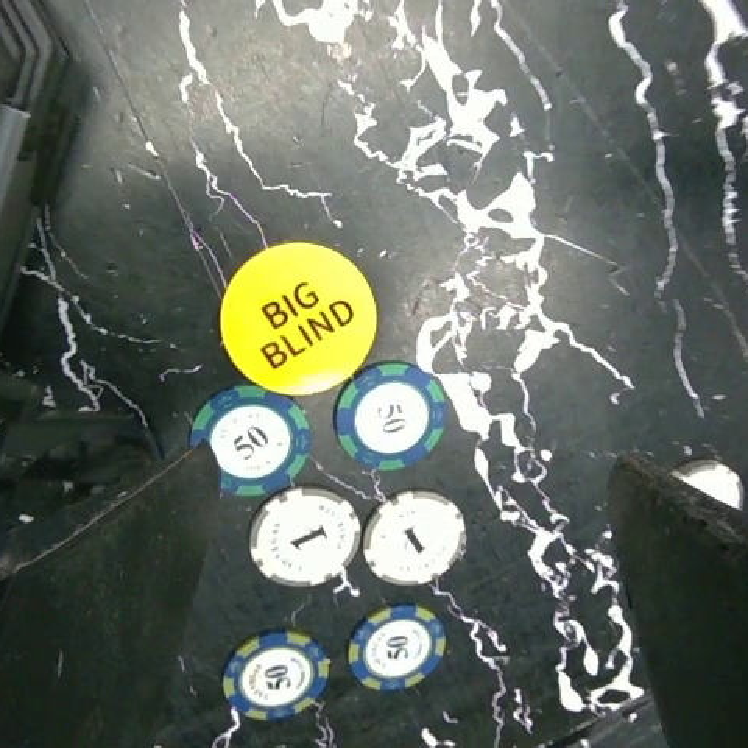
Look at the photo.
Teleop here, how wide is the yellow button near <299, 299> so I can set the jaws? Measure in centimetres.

5.0 cm

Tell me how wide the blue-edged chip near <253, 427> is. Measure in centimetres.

3.9 cm

